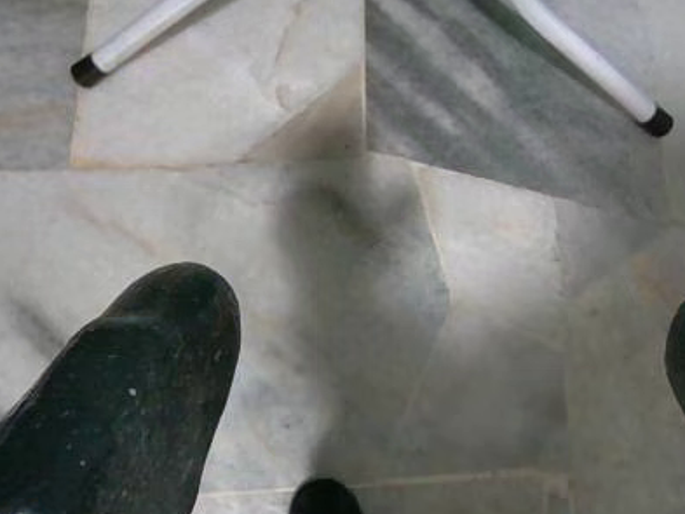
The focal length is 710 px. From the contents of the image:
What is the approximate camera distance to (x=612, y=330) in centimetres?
67.6

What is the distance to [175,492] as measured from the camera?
8.1 cm

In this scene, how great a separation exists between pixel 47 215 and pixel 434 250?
37.1 centimetres

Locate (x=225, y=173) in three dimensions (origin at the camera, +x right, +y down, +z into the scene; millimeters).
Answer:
(-112, -82, 704)

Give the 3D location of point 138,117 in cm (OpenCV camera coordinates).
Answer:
(-19.9, -13.8, 71.7)

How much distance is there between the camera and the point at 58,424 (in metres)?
0.065

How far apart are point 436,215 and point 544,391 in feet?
0.657

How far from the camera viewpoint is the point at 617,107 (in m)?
0.727

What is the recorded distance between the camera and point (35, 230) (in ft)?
2.279

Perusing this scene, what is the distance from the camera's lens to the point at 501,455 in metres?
0.650

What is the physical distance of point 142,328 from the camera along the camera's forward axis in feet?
0.264

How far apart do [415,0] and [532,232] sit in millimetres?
279

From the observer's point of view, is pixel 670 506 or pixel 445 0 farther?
pixel 445 0

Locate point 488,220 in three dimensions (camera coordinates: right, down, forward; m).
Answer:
(0.148, -0.037, 0.699)

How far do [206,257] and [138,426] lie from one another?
627 millimetres

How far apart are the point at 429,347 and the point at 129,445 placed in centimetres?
61.5

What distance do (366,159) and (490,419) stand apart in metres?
0.280

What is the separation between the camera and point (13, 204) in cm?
70.1

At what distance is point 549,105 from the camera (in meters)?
0.726
